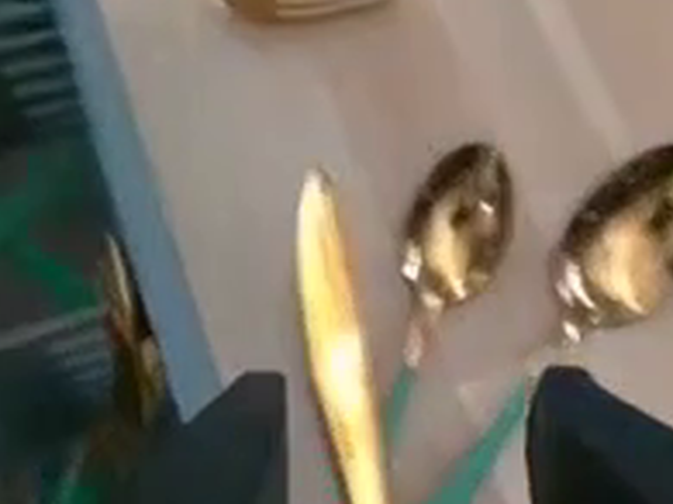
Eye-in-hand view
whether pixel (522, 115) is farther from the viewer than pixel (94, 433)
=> Yes.
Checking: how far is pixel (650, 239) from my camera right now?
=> 366 mm.
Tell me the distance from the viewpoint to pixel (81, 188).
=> 380 mm.
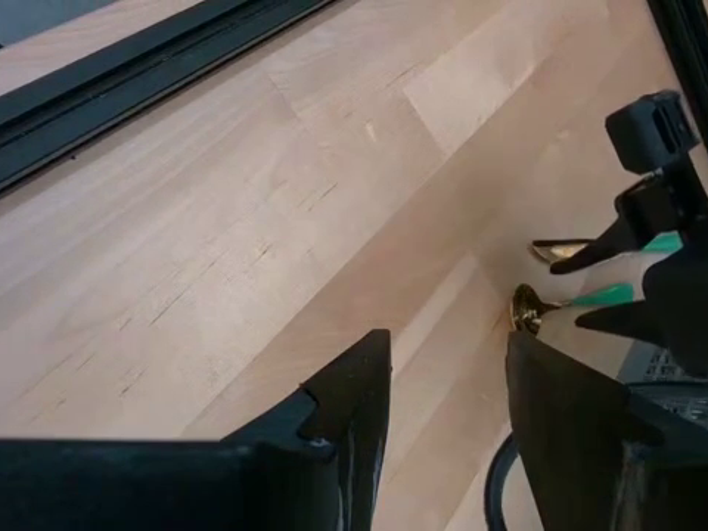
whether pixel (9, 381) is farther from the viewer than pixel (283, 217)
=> No.
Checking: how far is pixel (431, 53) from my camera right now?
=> 271 mm.
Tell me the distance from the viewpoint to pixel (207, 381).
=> 188 mm.
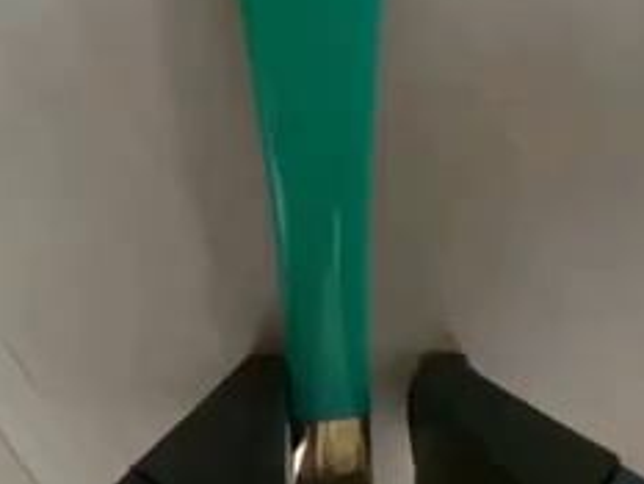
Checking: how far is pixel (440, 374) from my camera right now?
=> 98 mm.
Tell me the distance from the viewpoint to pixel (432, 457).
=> 94 mm.
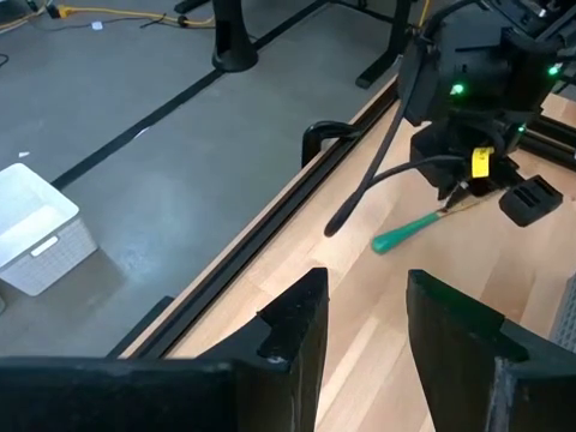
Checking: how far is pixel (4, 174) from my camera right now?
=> 1427 mm.
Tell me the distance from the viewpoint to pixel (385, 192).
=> 516 mm.
